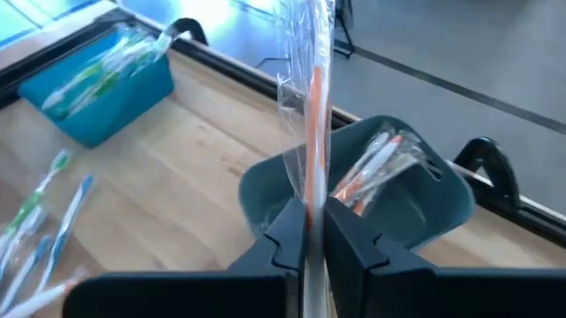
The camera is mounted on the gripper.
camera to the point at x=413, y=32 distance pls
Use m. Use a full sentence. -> The point at x=413, y=32 has a depth from the camera of 1.99 m.
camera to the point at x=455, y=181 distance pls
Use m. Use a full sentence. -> The point at x=455, y=181 has a depth from the camera of 0.28 m.
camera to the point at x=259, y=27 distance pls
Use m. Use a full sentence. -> The point at x=259, y=27 has a depth from the camera of 2.12 m.
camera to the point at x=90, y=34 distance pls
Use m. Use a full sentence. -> The point at x=90, y=34 has a depth from the camera of 0.59 m.
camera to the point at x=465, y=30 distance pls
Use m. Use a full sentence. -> The point at x=465, y=30 has a depth from the camera of 1.97 m.
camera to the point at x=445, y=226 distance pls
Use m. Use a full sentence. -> The point at x=445, y=226 has a depth from the camera of 0.28 m.
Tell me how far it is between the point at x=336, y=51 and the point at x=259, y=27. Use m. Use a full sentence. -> Measured point to point, the point at x=336, y=51 and the point at x=259, y=27 are 0.62 m apart.
